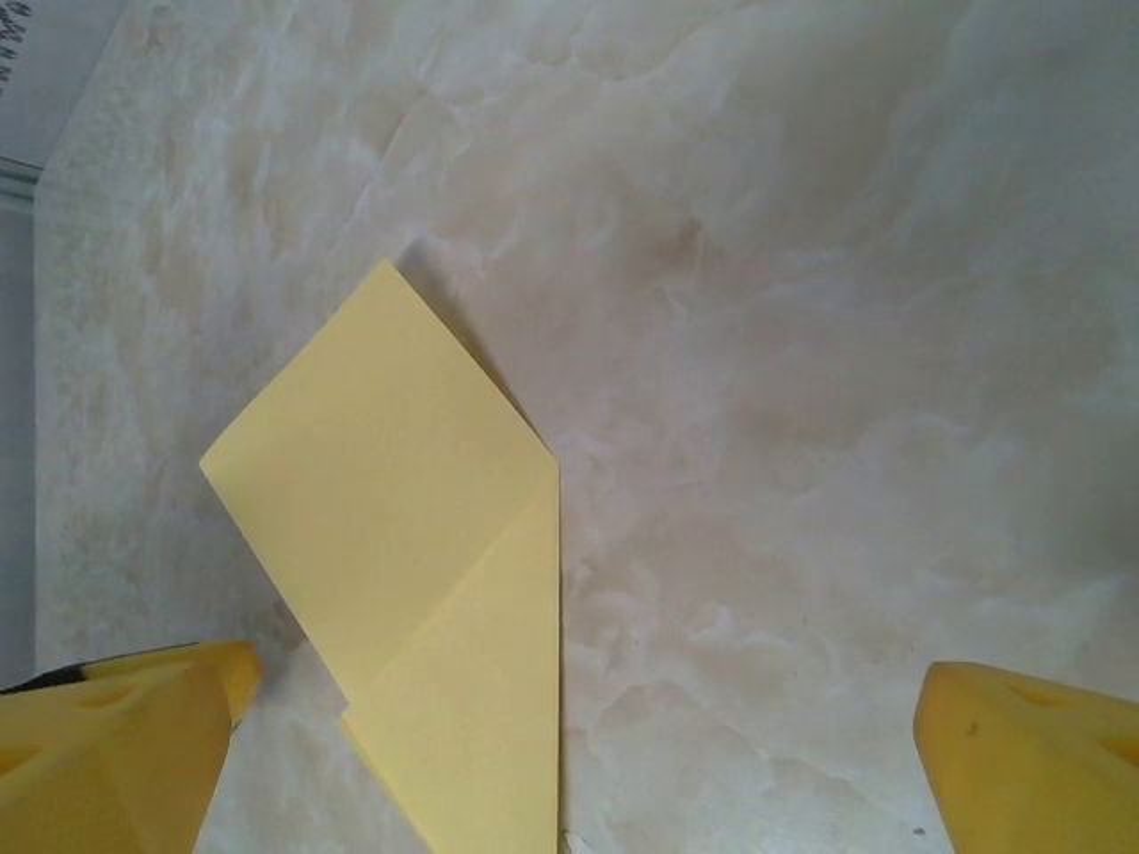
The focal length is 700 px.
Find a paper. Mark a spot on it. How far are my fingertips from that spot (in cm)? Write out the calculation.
Where the fingertips would meet: at (574, 699), depth: about 9.3 cm
Paper: at (388, 490), depth: about 21.0 cm
Ahead = object depth - fingertip depth = 21.0 - 9.3 = 11.7 cm
Right of the fingertips: about -5.5 cm
Down from the fingertips: about -1.9 cm
Straight-line distance = sqrt(ahead^2 + right^2 + down^2) = sqrt(11.7^2 + (-5.5)^2 + (-1.9)^2) = 13.1 cm
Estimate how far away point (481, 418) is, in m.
0.203
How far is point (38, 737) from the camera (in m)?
0.071
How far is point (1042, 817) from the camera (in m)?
0.071
